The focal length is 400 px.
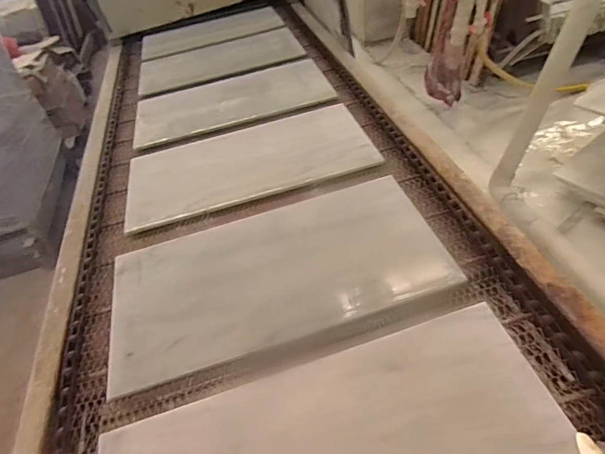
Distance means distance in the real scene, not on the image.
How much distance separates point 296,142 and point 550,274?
0.580 meters

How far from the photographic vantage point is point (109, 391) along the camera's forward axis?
2.052ft

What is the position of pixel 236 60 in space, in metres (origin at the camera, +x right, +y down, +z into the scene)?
(-0.230, -0.583, 1.418)

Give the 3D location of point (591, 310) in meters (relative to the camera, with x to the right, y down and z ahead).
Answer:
(0.437, 0.125, 0.610)

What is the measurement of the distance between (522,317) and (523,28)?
2068 millimetres

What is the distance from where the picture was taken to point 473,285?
67.5 centimetres

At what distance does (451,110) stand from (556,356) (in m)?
1.863

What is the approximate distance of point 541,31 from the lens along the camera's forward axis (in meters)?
2.082

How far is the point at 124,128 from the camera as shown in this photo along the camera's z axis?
1.198 m

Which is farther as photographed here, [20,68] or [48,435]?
[20,68]

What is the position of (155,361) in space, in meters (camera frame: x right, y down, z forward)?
(-0.237, 0.217, 0.654)

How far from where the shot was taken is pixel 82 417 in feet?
2.018

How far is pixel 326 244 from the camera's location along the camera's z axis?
0.799 meters

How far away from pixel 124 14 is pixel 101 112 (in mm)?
581

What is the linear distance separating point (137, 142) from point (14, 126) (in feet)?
3.033

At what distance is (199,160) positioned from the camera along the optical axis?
91.9 centimetres

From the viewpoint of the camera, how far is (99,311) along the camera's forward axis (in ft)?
2.428

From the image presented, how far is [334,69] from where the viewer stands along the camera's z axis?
4.148 feet

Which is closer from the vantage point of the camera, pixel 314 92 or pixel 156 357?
pixel 156 357

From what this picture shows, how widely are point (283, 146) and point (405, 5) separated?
1735 millimetres

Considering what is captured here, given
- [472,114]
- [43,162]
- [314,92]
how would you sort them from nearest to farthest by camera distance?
1. [314,92]
2. [43,162]
3. [472,114]

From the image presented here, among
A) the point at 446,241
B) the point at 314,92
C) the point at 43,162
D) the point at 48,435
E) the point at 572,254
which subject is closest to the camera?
the point at 48,435
